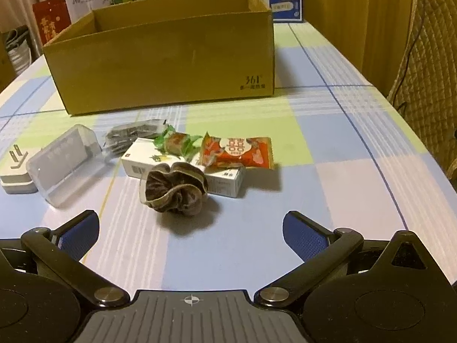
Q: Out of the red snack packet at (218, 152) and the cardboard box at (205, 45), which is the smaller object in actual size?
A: red snack packet
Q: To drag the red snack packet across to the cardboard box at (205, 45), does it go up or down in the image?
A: up
